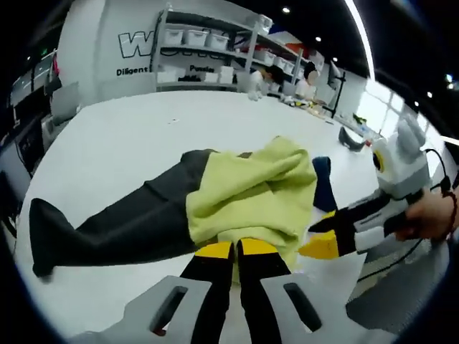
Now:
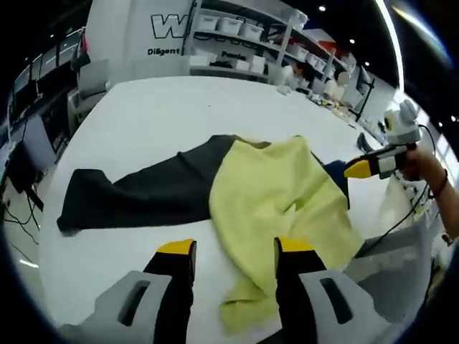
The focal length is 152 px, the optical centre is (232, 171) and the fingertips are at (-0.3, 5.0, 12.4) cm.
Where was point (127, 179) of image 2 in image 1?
[90, 222]
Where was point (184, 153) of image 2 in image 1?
[152, 181]
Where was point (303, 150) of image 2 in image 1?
[289, 151]
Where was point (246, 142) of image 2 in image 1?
[221, 155]
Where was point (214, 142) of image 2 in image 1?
[188, 160]
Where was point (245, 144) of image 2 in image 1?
[222, 157]
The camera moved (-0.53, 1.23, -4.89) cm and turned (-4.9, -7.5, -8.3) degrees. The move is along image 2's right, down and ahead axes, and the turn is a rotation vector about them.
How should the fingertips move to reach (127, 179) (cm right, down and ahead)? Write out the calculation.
Match in image 1: (90, 222)
Lens distortion: too large to triangulate
Estimated depth ≈ 21.5 cm
Right of the camera ≈ -18.1 cm
Down from the camera ≈ 1.3 cm
From the fingertips = (right, down, depth) − fingertips = (-18.1, 1.3, 21.5) − (-0.3, 5.0, 12.4) = (-17.8, -3.7, 9.1) cm
Is that point where the fingertips would close? no
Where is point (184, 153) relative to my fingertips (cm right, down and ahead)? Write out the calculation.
Match in image 1: (152, 181)
Lens distortion: small
Corrected for the turn = (152, 181) rotated by (4.9, 7.5, 8.3) degrees = (176, 158)
Shift in x = 176 − 184 = -8 px, too small to triangulate
Estimated depth ≈ 29.3 cm
Right of the camera ≈ -9.7 cm
Down from the camera ≈ -3.7 cm
From the fingertips = (right, down, depth) − fingertips = (-9.7, -3.7, 29.3) − (-0.3, 5.0, 12.4) = (-9.4, -8.7, 16.9) cm
Is that point where the fingertips would close? no
